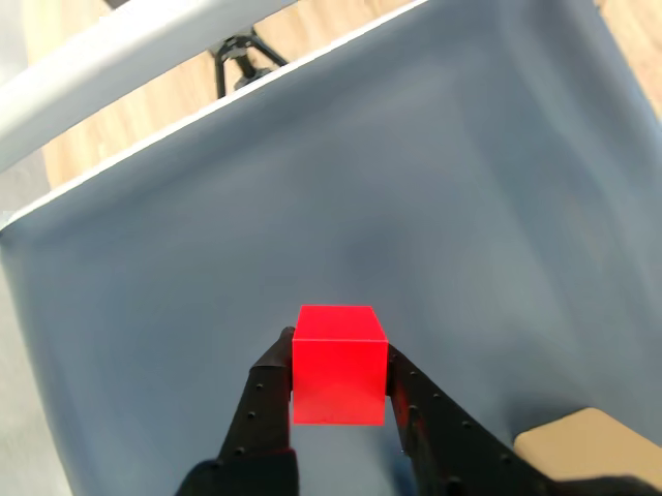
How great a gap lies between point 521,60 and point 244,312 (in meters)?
0.28

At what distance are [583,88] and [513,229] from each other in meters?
0.10

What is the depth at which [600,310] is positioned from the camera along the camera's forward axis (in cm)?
18.8

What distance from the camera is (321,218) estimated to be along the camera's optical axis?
0.659 ft

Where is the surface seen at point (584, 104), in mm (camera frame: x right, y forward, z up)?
(177, 168, 97)

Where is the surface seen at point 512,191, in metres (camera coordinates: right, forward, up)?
(0.138, 0.185, 0.041)

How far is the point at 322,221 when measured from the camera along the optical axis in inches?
7.92

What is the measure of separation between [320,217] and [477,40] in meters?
0.17

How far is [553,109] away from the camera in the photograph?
0.17 m

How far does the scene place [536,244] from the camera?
0.19 meters

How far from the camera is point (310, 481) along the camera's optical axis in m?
0.23

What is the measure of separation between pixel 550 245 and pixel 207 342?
11.18 inches

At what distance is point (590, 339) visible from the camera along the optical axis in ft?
0.63

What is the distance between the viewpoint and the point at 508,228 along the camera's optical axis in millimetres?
188

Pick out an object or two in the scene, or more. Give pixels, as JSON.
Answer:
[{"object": "container", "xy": [590, 447]}, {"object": "red cube", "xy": [340, 364]}, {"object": "tripod", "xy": [240, 54]}]
